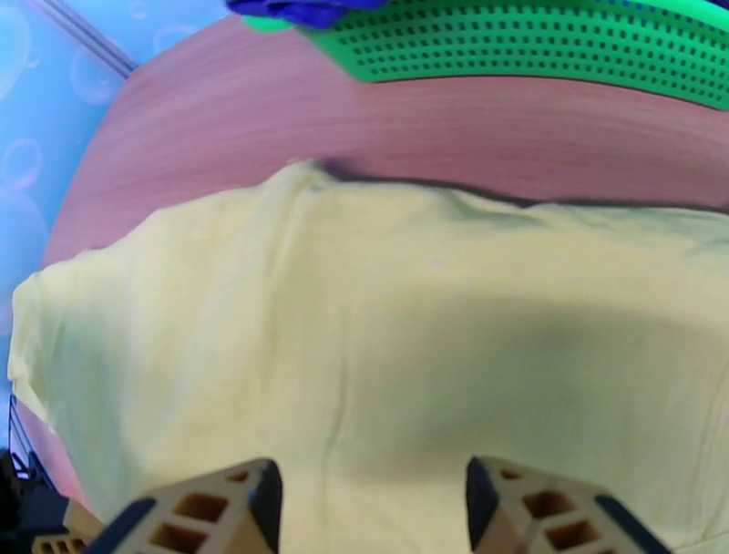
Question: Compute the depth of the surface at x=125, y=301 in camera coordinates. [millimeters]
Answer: 287 mm

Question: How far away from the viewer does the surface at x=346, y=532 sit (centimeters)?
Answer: 16.1 cm

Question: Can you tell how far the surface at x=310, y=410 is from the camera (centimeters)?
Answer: 18.7 cm

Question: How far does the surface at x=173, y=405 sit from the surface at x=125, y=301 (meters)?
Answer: 0.128 m

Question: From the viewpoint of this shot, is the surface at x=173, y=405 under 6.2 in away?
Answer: no

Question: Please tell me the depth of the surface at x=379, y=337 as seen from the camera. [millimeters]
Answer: 184 mm

